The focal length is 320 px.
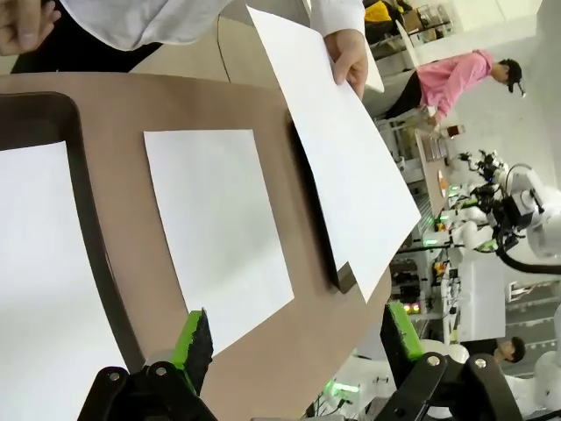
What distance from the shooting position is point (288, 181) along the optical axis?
584 mm

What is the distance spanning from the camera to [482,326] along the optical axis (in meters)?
1.86

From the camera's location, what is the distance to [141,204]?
34.1 cm

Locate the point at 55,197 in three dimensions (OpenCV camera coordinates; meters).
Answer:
(-0.217, -0.015, 0.255)

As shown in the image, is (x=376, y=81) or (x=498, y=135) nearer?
(x=376, y=81)

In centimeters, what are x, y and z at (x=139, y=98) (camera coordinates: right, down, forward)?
(-17.4, -14.3, 35.3)

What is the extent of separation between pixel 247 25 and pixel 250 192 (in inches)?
84.08

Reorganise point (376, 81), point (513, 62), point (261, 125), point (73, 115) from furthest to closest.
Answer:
1. point (513, 62)
2. point (376, 81)
3. point (261, 125)
4. point (73, 115)

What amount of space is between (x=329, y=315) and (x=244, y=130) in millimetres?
399

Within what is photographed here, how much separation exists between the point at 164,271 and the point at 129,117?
7.43 inches

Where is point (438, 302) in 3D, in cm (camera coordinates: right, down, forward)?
(129.5, 72.2, 228.5)

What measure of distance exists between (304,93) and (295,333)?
396 millimetres

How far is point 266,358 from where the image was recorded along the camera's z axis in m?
0.46

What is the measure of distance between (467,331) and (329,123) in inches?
90.18

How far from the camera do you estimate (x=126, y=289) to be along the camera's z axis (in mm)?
307

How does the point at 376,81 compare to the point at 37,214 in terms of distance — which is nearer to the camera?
the point at 37,214

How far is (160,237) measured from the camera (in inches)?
13.94

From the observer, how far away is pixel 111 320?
0.906 ft

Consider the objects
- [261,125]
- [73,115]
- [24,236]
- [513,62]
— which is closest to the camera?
[24,236]

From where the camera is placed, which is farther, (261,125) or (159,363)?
(261,125)

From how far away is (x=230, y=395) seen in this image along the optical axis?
15.35 inches

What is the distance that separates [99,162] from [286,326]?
1.254ft

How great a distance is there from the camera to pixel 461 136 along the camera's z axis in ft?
15.10
